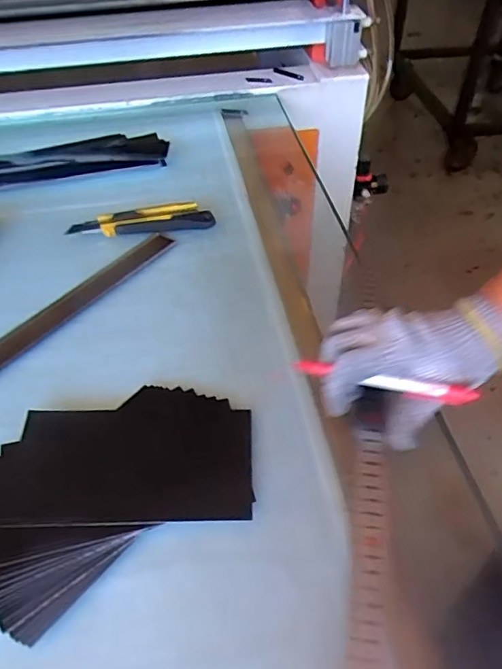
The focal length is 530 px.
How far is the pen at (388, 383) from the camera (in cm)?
40.3
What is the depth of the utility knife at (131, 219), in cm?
60.8
